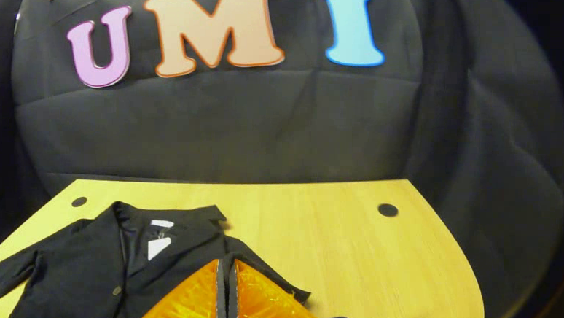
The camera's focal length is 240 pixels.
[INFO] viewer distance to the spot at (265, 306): 8.4cm.
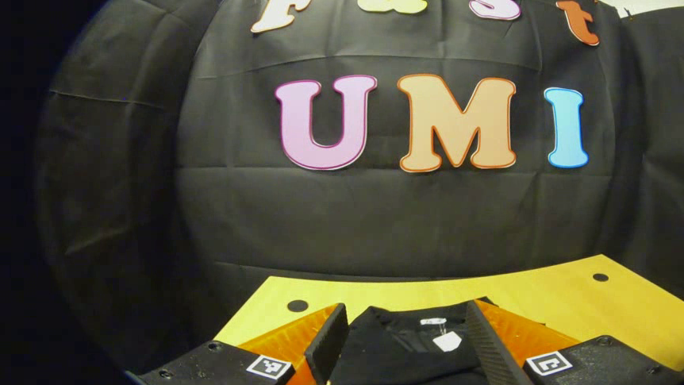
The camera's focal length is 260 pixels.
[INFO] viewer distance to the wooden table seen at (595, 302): 31.9cm.
